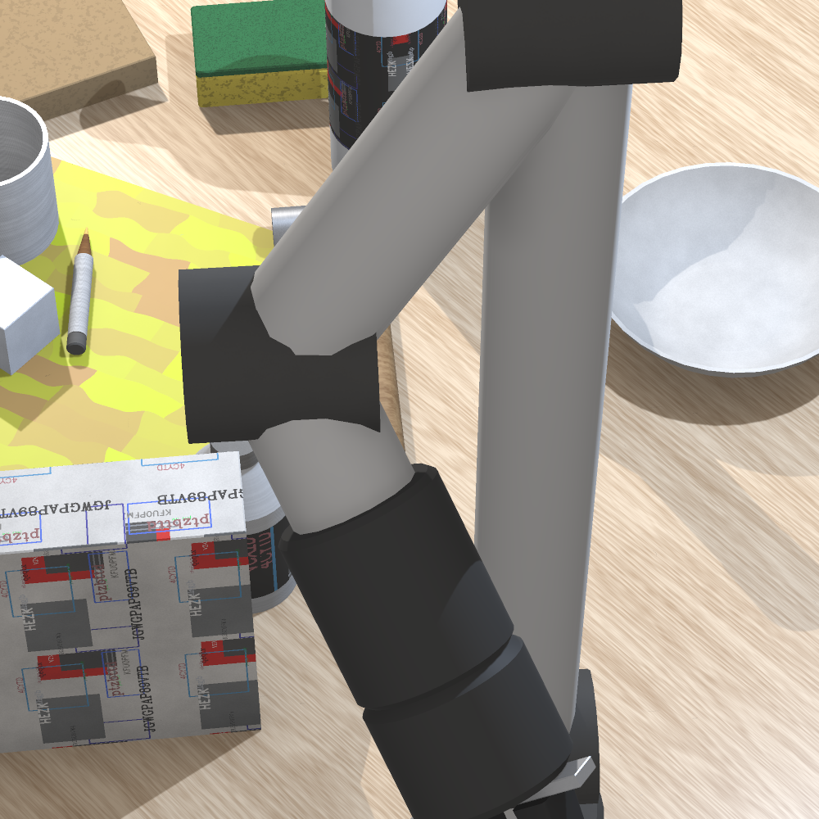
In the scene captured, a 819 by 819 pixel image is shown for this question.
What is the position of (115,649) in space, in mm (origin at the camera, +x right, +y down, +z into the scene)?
(-161, 132, 1897)

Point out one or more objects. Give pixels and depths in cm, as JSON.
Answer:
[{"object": "sponge", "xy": [260, 52], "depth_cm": 226.9}, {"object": "marker", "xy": [80, 298], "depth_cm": 216.5}]

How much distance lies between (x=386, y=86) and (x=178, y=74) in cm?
21.3

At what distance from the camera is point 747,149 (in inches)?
88.87

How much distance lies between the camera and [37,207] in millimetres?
2174

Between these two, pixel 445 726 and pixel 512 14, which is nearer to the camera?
pixel 512 14

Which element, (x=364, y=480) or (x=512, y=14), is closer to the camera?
(x=512, y=14)

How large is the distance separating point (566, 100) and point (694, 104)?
39.15 inches

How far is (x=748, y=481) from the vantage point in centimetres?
208.4

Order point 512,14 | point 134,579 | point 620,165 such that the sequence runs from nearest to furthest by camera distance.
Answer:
1. point 512,14
2. point 620,165
3. point 134,579

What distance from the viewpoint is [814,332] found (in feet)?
7.03

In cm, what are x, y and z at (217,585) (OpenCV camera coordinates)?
(-10.4, 9.5, 186.1)

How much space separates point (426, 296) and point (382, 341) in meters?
0.07

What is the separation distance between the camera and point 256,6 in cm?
229.6

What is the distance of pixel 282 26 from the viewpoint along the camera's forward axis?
7.494ft

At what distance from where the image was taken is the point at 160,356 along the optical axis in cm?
215.0

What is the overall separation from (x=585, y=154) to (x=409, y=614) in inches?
8.00

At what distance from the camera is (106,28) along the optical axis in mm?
2298
